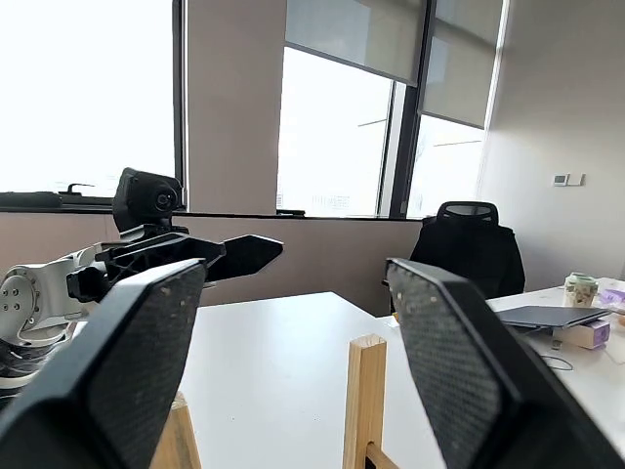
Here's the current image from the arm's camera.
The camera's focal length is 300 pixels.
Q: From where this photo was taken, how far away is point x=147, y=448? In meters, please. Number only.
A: 0.069
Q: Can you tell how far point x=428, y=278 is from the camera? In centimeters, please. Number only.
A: 7.5
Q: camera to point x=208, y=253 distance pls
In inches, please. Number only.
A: 8.7
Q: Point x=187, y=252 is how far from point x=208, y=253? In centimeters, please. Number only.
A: 1.7
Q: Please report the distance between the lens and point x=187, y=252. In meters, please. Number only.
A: 0.225
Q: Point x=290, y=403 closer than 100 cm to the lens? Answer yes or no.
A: yes
